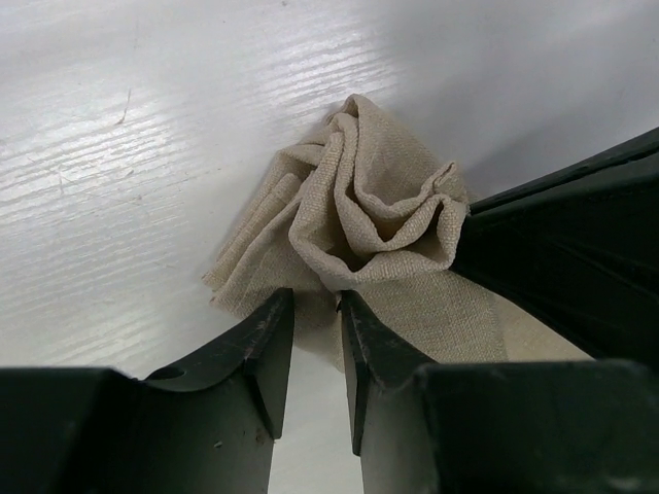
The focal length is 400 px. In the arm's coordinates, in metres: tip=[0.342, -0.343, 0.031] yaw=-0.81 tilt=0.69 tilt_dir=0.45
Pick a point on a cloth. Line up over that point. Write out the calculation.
Cloth: at (355, 210)
Spot straight below the gripper: (312, 290)
Error right in the picture ~ 0.008 m
Error up in the picture ~ 0.034 m
Picture right, in the arm's axes = (cos(yaw), sin(yaw)) = (cos(-0.81), sin(-0.81)) = (0.689, -0.724)
Picture up, in the arm's axes = (-sin(yaw), cos(yaw)) = (0.724, 0.689)
Move = error right * picture right + error up * picture up = 0.008 * (0.689, -0.724) + 0.034 * (0.724, 0.689) = (0.030, 0.018) m
New position = tip + move = (0.342, -0.343) + (0.030, 0.018) = (0.372, -0.325) m
Length of the move = sqrt(0.030**2 + 0.018**2) = 0.035 m
Lined up already (within 0.02 m)? 0.035 >= 0.02, so no
